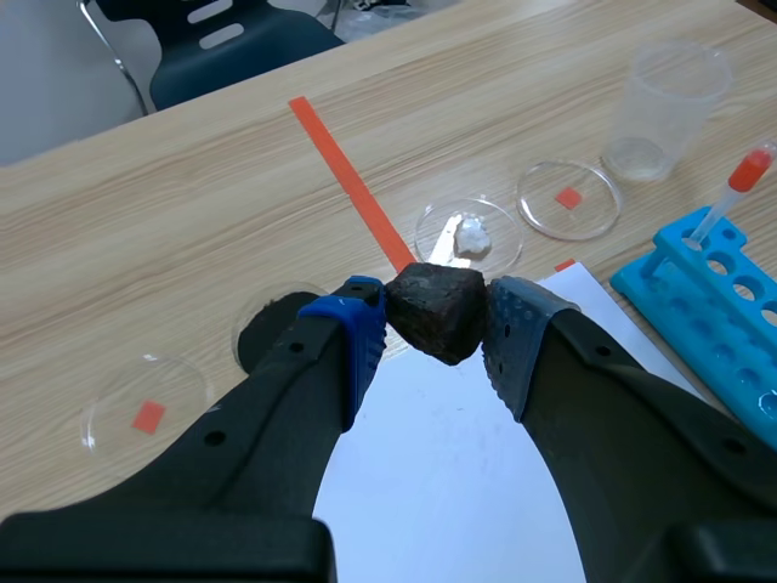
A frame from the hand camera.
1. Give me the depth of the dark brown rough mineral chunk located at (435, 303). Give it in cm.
13.0 cm
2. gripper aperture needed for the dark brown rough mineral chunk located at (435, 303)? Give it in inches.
1.1 in
